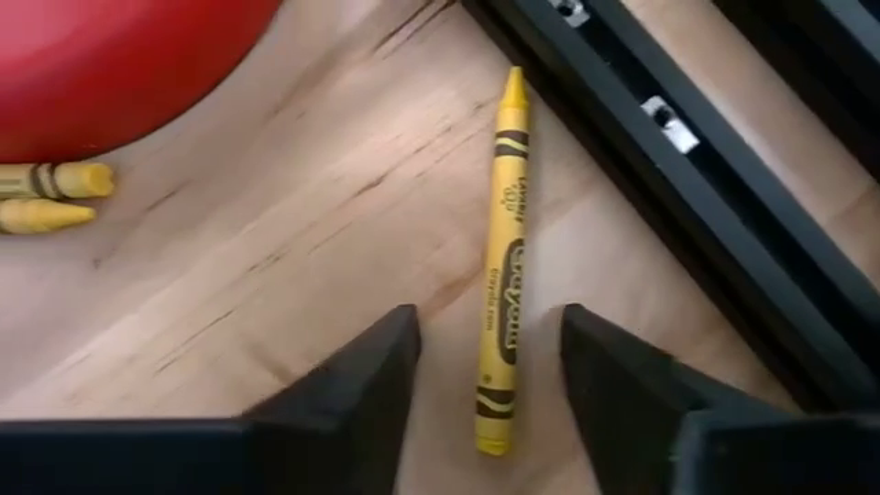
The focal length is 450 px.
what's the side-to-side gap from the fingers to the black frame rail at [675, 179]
3.9 centimeters to the right.
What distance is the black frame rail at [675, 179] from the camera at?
About 9.6 centimeters.
